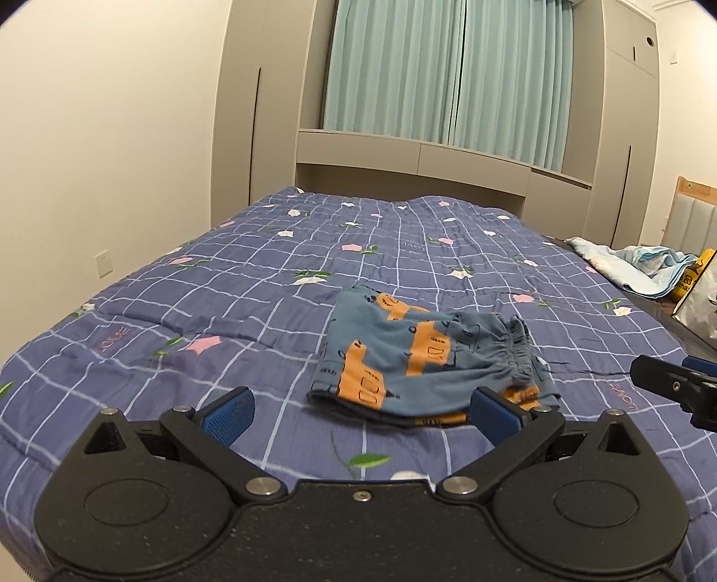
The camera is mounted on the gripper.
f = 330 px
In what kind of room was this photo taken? A bedroom
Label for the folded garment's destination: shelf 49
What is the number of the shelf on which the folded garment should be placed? Shelf 49
How do the purple checked floral bedspread at column 251, row 314 and the point at column 314, row 467 compare, which is closer to the camera? Return JSON. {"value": "point at column 314, row 467"}
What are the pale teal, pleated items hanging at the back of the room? Curtains
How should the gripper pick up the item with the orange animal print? Pinch a fold and lift gently
